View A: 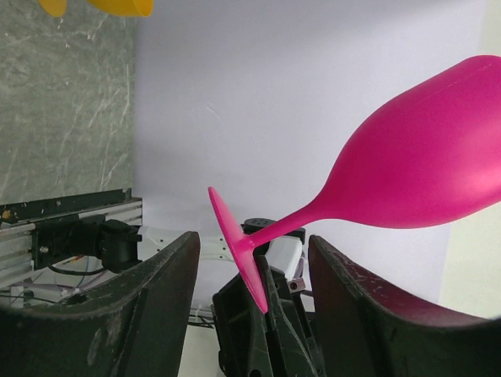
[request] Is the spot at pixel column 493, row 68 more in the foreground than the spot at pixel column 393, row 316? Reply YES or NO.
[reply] NO
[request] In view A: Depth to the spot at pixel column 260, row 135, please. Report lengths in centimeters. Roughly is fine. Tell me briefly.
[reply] Around 87 cm.
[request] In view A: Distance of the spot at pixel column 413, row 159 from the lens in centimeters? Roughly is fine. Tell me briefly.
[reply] Maybe 16 cm.
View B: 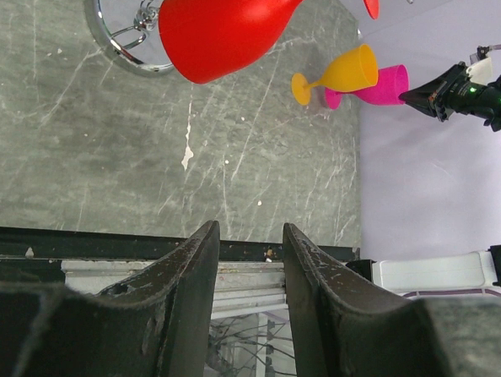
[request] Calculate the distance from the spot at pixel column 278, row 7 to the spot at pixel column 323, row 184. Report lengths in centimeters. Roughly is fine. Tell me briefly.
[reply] 57 cm
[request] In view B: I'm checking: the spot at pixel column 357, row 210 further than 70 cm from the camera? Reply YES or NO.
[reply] YES
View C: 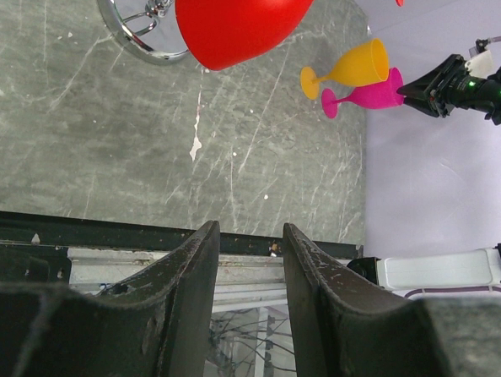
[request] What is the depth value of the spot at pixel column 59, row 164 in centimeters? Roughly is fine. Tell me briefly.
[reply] Close to 37 cm.
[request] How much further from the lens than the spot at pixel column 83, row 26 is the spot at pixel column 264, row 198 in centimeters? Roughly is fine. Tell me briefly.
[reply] Just about 22 cm.
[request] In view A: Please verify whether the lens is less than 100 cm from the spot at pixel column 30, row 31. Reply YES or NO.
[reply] YES
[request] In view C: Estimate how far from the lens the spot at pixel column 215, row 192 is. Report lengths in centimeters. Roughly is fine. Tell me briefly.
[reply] 53 cm or so.
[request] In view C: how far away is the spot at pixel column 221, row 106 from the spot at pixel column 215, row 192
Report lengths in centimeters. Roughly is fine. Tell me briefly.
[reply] Close to 14 cm.
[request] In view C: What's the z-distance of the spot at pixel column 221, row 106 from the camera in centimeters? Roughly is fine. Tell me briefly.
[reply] Somewhere near 55 cm.
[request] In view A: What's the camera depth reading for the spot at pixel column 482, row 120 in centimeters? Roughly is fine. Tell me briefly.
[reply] It's roughly 15 cm from the lens.
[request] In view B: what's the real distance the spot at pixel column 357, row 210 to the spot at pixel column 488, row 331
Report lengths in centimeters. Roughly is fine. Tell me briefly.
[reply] About 92 cm apart.
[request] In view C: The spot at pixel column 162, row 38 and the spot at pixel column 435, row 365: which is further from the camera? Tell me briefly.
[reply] The spot at pixel column 162, row 38 is deeper.
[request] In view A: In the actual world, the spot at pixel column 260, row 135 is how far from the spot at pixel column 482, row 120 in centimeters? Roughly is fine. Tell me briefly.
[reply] It comes to 74 cm.
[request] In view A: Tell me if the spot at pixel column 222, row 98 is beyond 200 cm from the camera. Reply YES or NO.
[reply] NO
